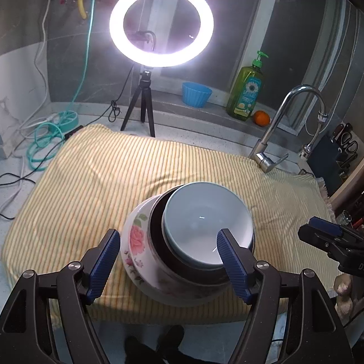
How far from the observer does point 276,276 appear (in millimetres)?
66

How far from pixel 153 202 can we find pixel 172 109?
0.413 meters

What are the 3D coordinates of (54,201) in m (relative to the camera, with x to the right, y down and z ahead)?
(-0.250, 0.038, 0.272)

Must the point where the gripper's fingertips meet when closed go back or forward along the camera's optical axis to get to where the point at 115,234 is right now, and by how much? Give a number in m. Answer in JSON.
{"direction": "back", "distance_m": 0.023}

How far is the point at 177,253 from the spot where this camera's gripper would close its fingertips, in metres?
0.049

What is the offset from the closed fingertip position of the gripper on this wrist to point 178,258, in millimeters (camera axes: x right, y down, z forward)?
(7, 41, 35)

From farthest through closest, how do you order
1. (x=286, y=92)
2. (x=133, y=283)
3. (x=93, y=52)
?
1. (x=286, y=92)
2. (x=93, y=52)
3. (x=133, y=283)

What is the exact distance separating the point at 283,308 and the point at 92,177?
19.55 inches

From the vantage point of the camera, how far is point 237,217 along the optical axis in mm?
206

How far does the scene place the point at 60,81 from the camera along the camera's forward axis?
0.447m

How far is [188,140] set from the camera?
571 mm

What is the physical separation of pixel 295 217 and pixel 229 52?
61.9 cm

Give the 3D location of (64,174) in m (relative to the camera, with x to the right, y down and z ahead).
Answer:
(-0.259, -0.018, 0.316)

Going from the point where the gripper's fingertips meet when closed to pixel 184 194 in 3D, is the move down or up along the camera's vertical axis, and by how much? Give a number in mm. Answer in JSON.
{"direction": "up", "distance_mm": 23}

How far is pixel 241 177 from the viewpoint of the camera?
44.7cm

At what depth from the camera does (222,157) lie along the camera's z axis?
491 millimetres

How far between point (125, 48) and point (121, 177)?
0.328m

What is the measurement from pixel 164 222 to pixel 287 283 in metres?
0.138

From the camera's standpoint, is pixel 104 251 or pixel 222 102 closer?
pixel 104 251

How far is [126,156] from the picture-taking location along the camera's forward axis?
39.9 centimetres

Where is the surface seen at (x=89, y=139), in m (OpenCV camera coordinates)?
(-0.249, -0.117, 0.408)

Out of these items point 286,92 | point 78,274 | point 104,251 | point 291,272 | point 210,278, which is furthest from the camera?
point 286,92

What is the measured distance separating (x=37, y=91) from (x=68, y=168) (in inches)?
16.15

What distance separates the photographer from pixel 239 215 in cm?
20.7

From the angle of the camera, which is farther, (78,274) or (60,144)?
(60,144)

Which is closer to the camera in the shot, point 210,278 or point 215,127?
point 210,278

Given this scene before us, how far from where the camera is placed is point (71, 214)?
26.7 centimetres
